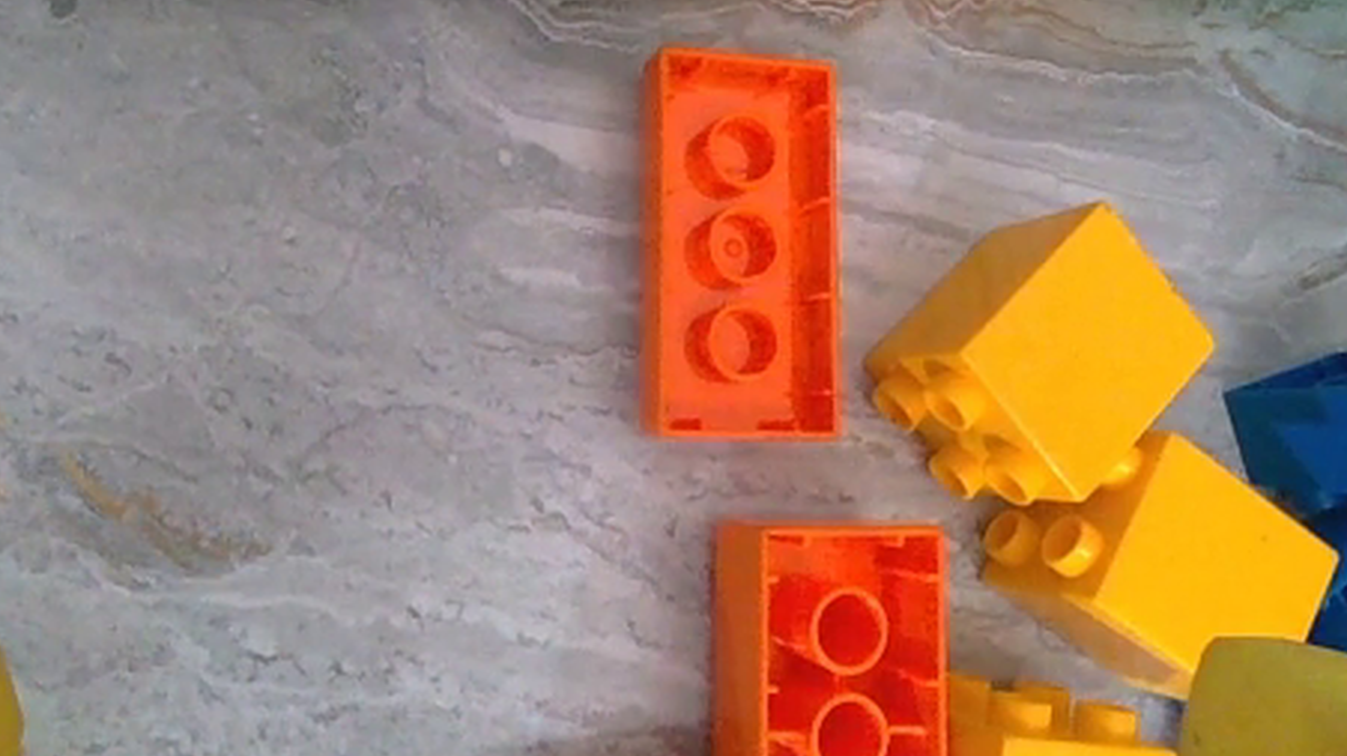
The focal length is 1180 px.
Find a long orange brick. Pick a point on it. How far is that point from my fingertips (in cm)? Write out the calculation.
Where the fingertips would meet: at (598, 705), depth ≈ 9.3 cm
Long orange brick: at (742, 288), depth ≈ 19.7 cm
Forward = object depth - fingertip depth = 19.7 - 9.3 = 10.4 cm
Right of the fingertips ≈ 2.5 cm
Down from the fingertips ≈ -3.1 cm
Total distance = √(forward² + right² + down²) = √(10.4² + 2.5² + (-3.1)²) = 11.1 cm
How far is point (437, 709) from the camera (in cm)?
18.3
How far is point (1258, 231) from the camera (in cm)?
23.8
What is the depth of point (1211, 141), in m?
0.237
